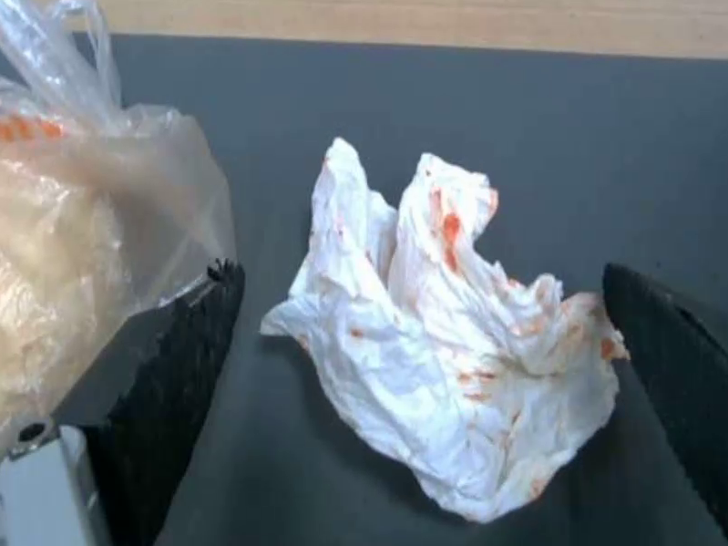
Depth reading at the spot at (232, 231)? 0.142 m.
What's the range from the camera to the crumpled tissue at (450, 334)? 0.103 m.
Between the spot at (507, 207) and the spot at (632, 283), which is further from where the shot was taken? The spot at (507, 207).
